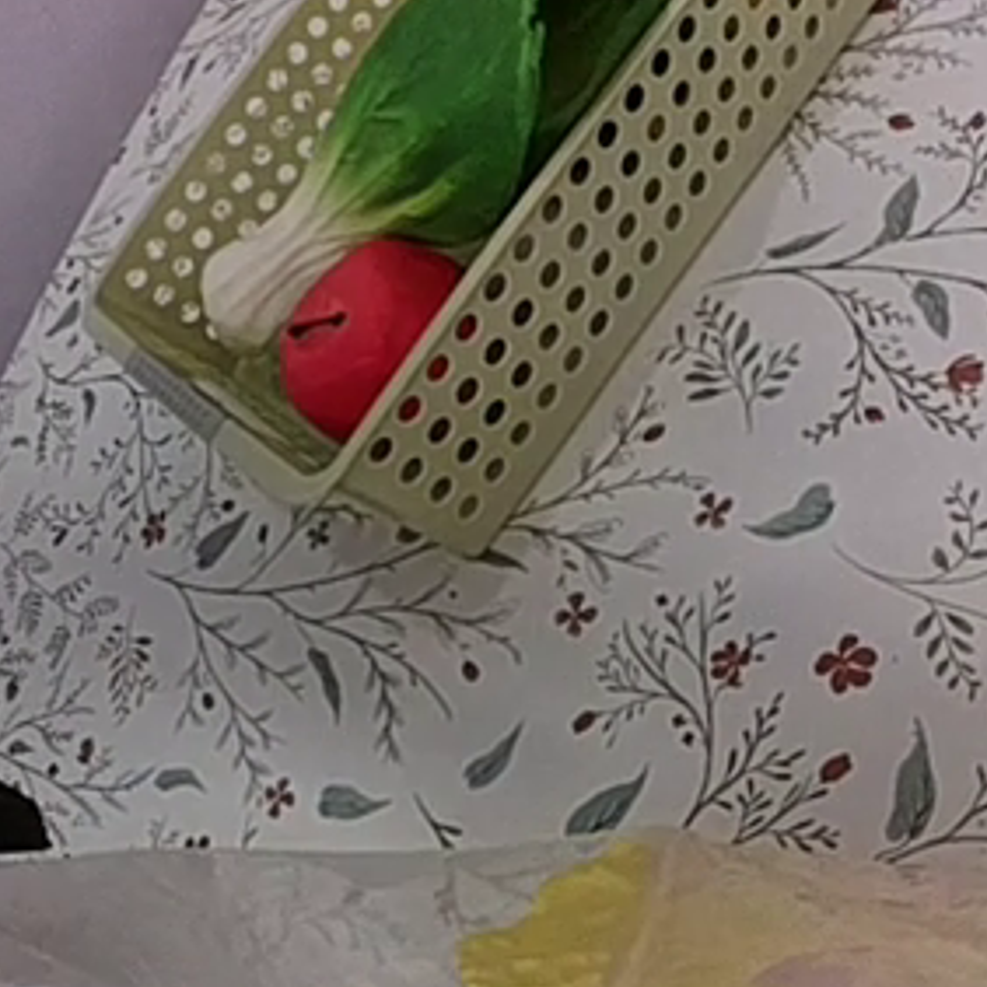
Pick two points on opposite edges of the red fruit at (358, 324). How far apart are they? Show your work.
Real span ~ 6.7 cm
Opposite edges: (299, 410), (412, 246)
Span in the image = sqrt((412 - 299)**2 + (410 - 246)**2) = 199 px
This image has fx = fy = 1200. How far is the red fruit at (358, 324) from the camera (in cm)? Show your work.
Depth = focal length * real span / span in the image = 1200 * 6.7 / 199 = 40.4 cm
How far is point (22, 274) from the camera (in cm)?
72.3
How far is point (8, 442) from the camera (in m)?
0.65
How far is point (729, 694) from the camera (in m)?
0.34
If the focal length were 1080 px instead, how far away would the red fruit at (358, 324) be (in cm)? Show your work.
Depth = focal length * real span / span in the image = 1080 * 6.7 / 199 = 36.4 cm
